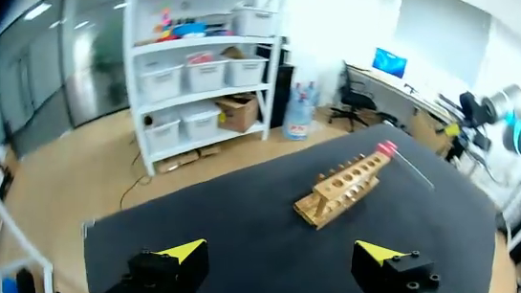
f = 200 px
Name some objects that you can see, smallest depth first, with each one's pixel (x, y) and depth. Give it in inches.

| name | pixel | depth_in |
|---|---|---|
| wooden test tube rack | [333, 194] | 12.6 |
| white metal shelf | [183, 43] | 39.9 |
| white plastic bin | [157, 83] | 41.8 |
| white plastic bin | [249, 21] | 45.4 |
| white plastic bin | [207, 76] | 49.6 |
| white metal shelf | [189, 97] | 50.2 |
| white plastic bin | [163, 133] | 52.1 |
| white plastic bin | [247, 72] | 56.0 |
| white plastic bin | [200, 119] | 56.8 |
| white metal shelf | [184, 145] | 59.1 |
| cardboard box | [239, 112] | 63.6 |
| large water bottle | [300, 107] | 73.5 |
| black office chair | [356, 101] | 87.4 |
| computer monitor | [384, 60] | 91.3 |
| white desk | [389, 93] | 97.5 |

